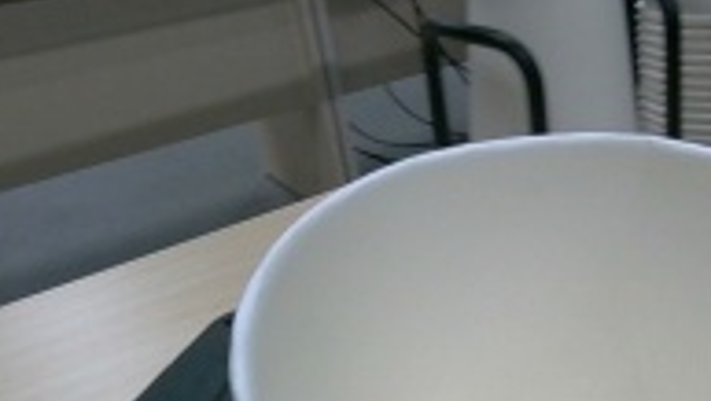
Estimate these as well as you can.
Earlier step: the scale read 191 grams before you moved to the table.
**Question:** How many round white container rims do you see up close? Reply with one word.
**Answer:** One

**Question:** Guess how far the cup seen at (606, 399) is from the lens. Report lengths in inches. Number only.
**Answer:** 4.0

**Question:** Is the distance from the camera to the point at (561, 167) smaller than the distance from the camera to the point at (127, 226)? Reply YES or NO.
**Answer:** YES

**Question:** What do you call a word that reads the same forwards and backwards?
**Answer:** A palindrome

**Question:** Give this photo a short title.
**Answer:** White container above a desk

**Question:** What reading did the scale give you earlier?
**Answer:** The scale read 191 grams.

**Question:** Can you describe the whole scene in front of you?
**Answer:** A round white container, like a paper cup or tub, fills the lower right of the view, and its pale inside is visible. It is above a light wood-coloured tabletop, with a dark object partly hidden behind its left side. In the blurry background there are black curved bars, some thin cables and beige panels.

